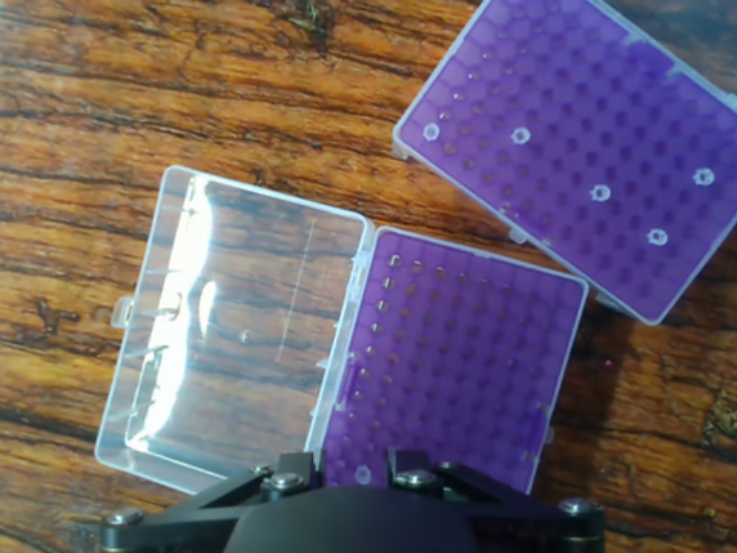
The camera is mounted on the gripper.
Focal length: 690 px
Query: Give the pixel coordinates of any lighter purple holder.
Result: (467, 369)
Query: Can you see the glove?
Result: No
Query: need distance the point at (168, 203) to the point at (395, 432)
Measure in centimetres.
Result: 13.6 cm
